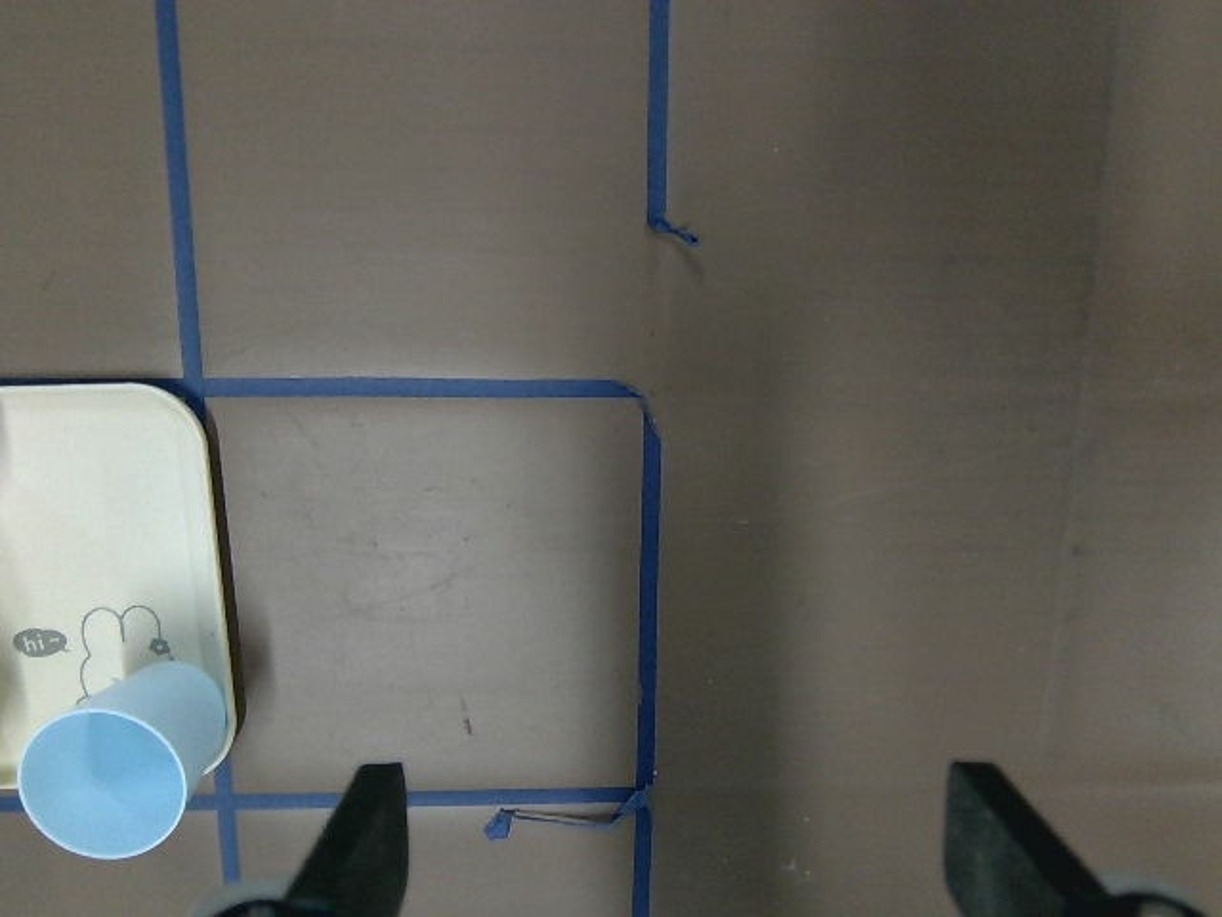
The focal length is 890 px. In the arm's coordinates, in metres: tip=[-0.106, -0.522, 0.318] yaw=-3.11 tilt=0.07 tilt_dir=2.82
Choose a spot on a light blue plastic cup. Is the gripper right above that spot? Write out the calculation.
Light blue plastic cup: at (111, 768)
Going straight down, the gripper lands at: (604, 486)
Offset right in the picture ≈ -0.263 m
Offset up in the picture ≈ -0.139 m
Picture right, in the arm's axes = (cos(yaw), sin(yaw)) = (cos(-3.11), sin(-3.11)) = (-1.000, -0.032)
Picture up, in the arm's axes = (-sin(yaw), cos(yaw)) = (0.032, -1.000)
Move = offset right * picture right + offset up * picture up = -0.263 * (-1.000, -0.032) + (-0.139) * (0.032, -1.000) = (0.259, 0.147) m
New position = tip + move = (-0.106, -0.522) + (0.259, 0.147) = (0.153, -0.375) m
Distance to move = sqrt(0.259^2 + 0.147^2) = 0.298 m
Lined up (within 0.02 m)? 0.298 >= 0.02, so no
